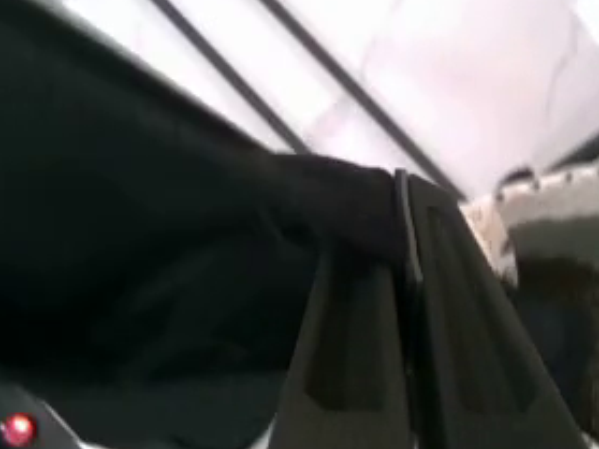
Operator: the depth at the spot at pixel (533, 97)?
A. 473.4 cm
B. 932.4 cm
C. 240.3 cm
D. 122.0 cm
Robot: D
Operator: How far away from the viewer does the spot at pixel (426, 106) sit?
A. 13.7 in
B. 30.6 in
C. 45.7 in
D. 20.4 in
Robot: C
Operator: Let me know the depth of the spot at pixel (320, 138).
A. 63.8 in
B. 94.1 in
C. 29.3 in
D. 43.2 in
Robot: D
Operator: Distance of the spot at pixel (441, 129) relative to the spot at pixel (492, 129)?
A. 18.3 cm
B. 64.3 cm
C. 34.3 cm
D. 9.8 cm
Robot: D
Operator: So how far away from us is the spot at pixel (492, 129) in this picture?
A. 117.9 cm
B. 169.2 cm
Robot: A
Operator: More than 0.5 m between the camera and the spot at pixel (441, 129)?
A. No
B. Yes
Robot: B
